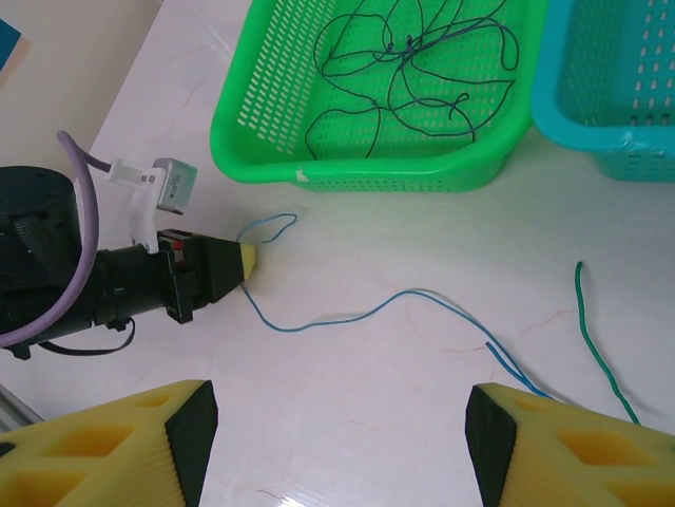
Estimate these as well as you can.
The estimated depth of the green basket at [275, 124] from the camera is 16.0 inches.
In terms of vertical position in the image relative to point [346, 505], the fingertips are further up.
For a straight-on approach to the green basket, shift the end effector 2.5 inches left and 0.1 inches up.
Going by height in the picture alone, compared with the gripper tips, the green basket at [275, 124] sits higher.
